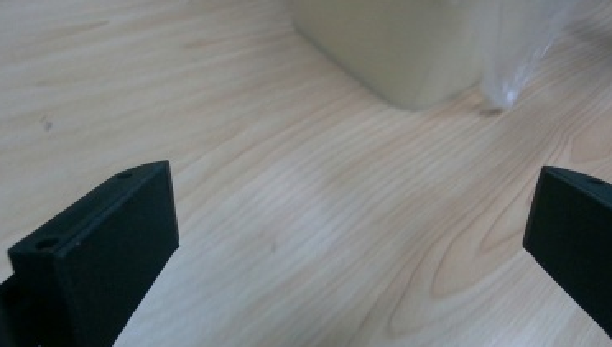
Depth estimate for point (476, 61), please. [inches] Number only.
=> 9.4
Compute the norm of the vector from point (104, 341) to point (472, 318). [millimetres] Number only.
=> 148
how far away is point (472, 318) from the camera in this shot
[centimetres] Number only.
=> 15.7
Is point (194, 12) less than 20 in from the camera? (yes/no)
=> Yes
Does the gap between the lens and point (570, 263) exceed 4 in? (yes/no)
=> No
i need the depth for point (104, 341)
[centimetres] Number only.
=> 6.4
